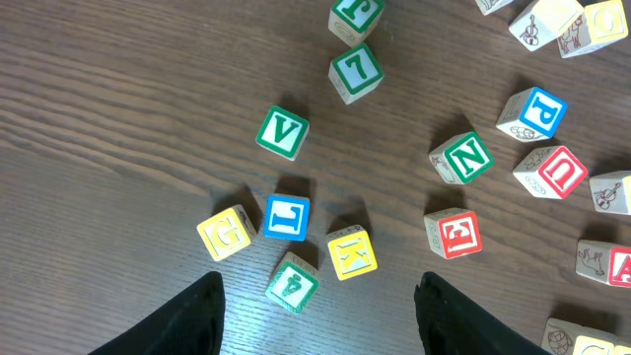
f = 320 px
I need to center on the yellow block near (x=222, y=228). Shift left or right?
left
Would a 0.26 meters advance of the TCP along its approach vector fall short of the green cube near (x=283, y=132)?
no
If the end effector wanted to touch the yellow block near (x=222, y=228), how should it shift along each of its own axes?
left 0.068 meters, down 0.061 meters, forward 0.120 meters
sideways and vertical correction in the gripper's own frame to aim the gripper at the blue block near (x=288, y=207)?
left 0.021 meters, down 0.049 meters
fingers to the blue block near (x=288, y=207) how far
0.139 meters
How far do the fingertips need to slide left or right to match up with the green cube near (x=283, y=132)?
left 0.024 meters
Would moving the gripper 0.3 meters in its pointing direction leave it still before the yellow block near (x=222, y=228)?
no
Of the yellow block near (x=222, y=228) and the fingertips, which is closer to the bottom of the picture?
the fingertips
